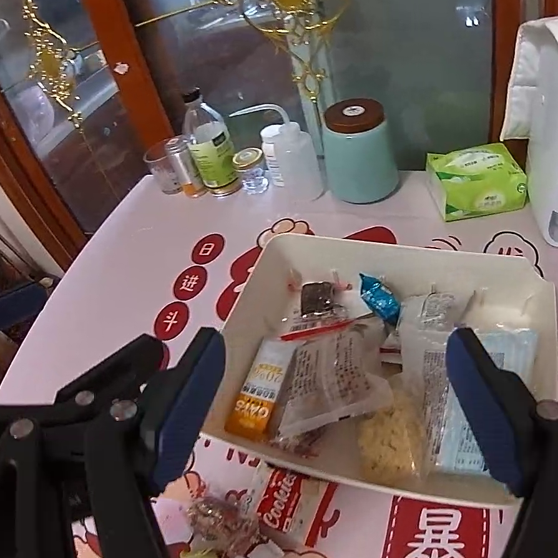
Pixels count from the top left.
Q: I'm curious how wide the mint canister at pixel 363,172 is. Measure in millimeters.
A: Close to 95 mm.
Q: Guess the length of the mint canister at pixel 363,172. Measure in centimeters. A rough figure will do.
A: It comes to about 16 cm.
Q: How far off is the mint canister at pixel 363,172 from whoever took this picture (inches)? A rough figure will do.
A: I'd estimate 21 in.
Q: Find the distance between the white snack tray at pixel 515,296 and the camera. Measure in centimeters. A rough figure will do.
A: 38 cm or so.
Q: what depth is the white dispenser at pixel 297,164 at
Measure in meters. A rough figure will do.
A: About 0.56 m from the camera.
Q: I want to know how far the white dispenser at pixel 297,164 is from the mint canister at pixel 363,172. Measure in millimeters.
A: I'd say 101 mm.
